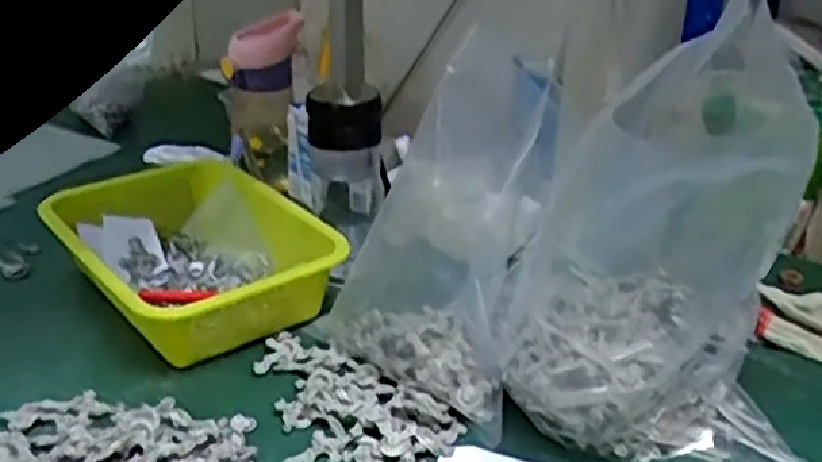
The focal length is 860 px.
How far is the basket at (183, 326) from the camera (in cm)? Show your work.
Edge pixels: (59, 242), (347, 242)
Real size ≈ 26.5 cm
Size in pixels = 347 − 59 = 288 px
Depth = focal length × real size / size in pixels = 860 × 26.5 / 288 = 79.1 cm
